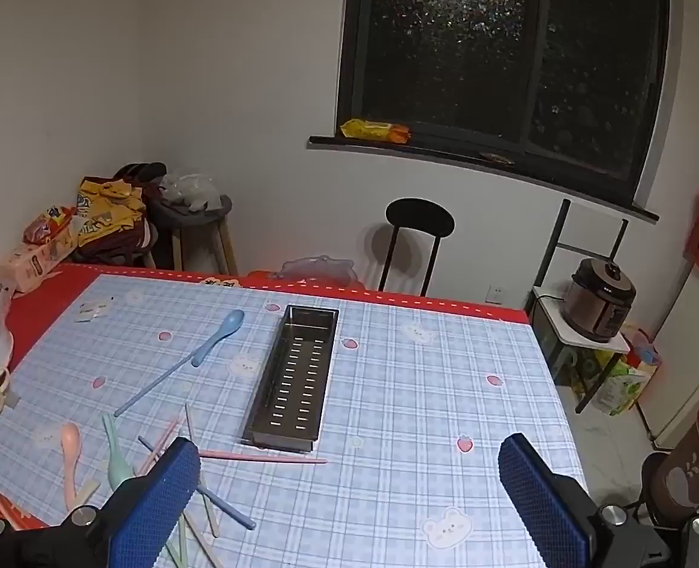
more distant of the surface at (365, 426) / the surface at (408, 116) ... the surface at (408, 116)
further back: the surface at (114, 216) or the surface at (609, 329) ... the surface at (609, 329)
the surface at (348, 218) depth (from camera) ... 1.49 meters
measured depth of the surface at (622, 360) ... 1.37 meters
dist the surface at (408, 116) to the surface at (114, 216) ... 1.13 meters
